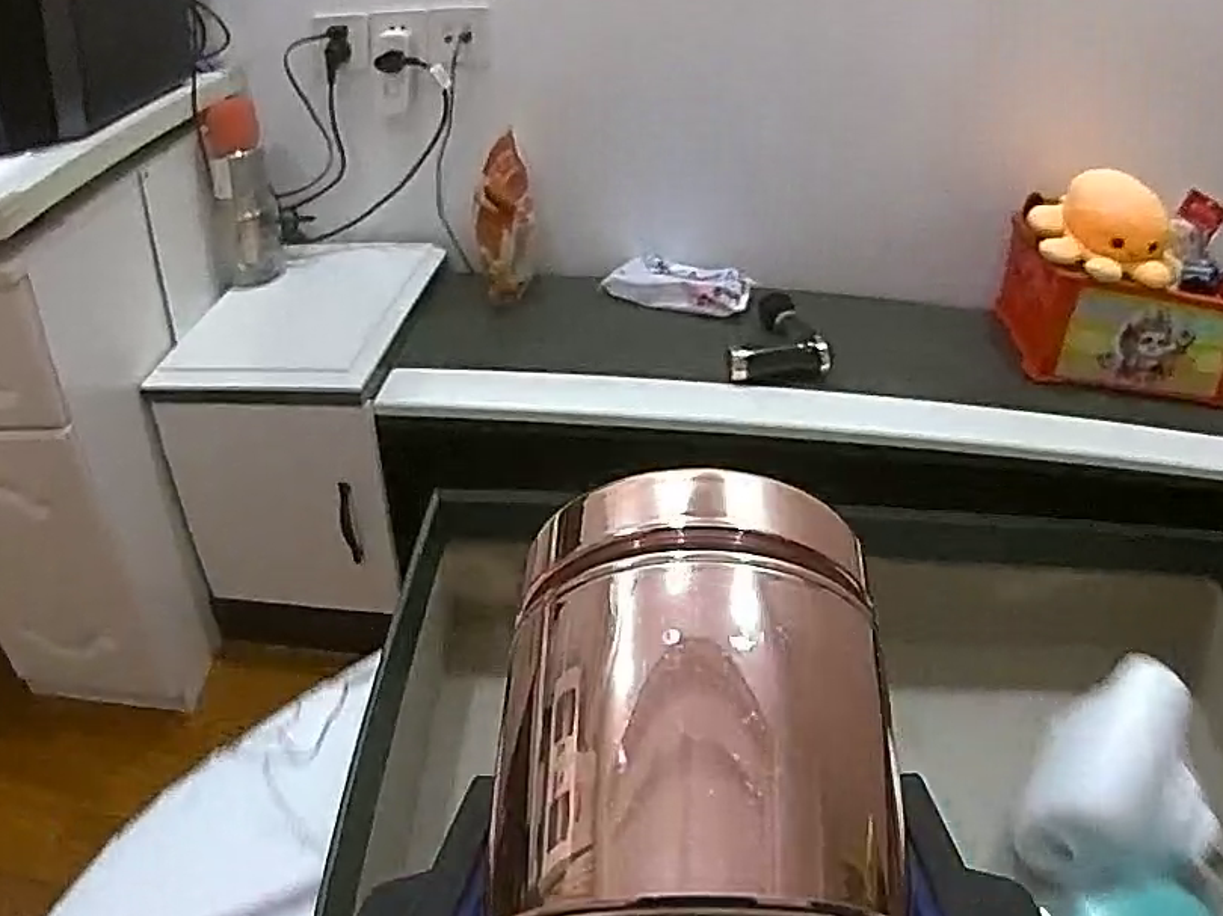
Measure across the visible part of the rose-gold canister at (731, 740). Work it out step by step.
Actual size ≈ 4.1 cm
Endpoints: (502, 740), (890, 740)
Size in pixels = 890 - 502 = 388 px
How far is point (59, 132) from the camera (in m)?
0.800
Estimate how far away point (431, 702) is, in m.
0.275
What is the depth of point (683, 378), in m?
1.066
